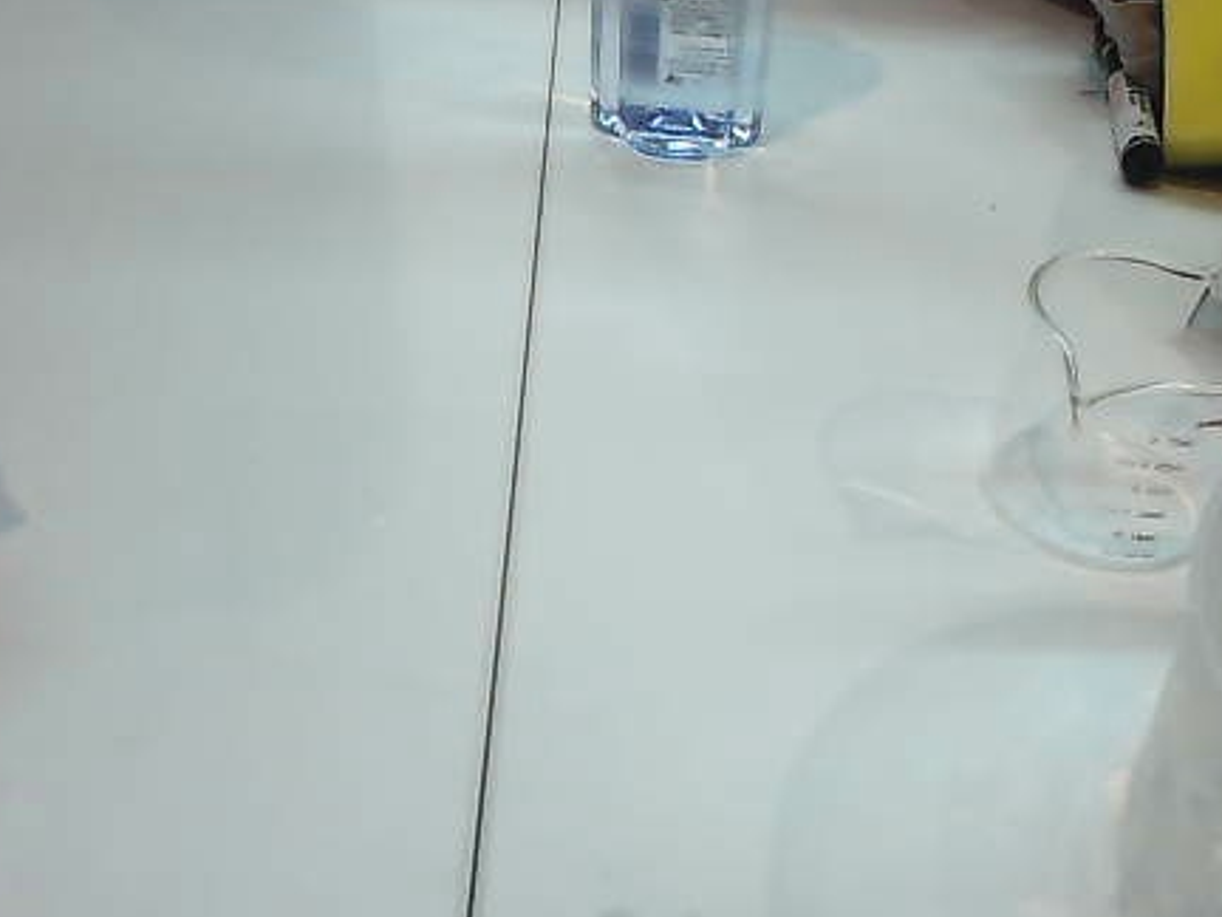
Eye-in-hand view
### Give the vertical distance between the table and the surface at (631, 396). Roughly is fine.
Its height is 0 centimeters.

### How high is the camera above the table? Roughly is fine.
The camera is at 20 centimeters.

